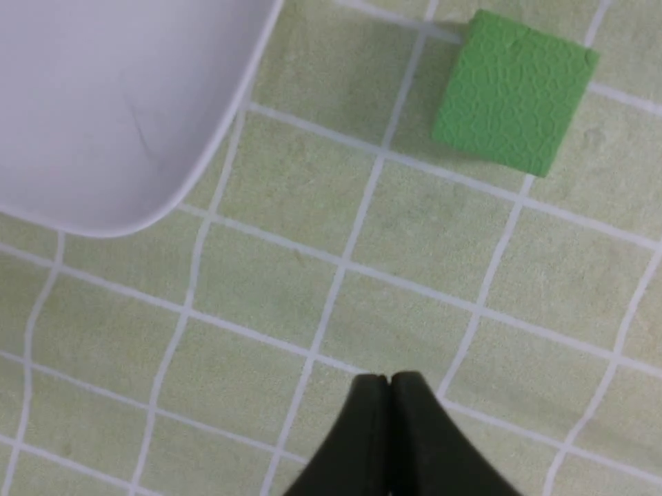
Comparing how far the spot at pixel (639, 63) and the spot at pixel (279, 426) are from the camera, the farther is the spot at pixel (279, 426).
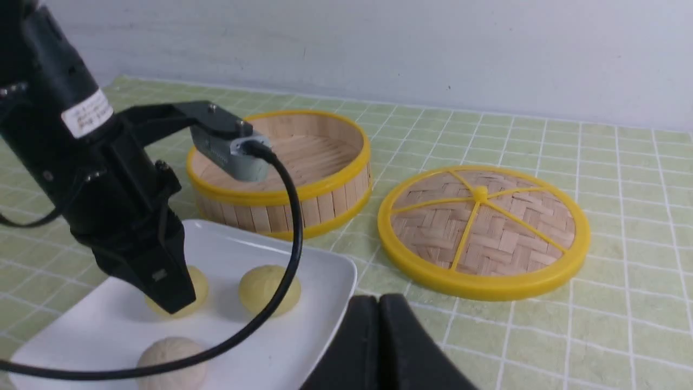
Comparing how far the spot at pixel (550, 301) and the spot at pixel (638, 96) are from the camera, the farther is the spot at pixel (638, 96).
